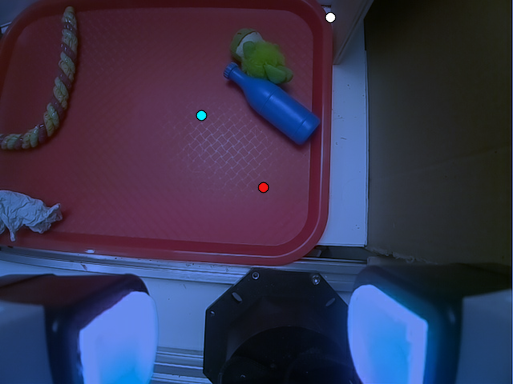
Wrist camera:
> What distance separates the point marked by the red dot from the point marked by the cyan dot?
11 cm
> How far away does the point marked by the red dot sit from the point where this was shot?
29 cm
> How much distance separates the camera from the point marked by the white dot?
30 cm
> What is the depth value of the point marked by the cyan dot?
29 cm
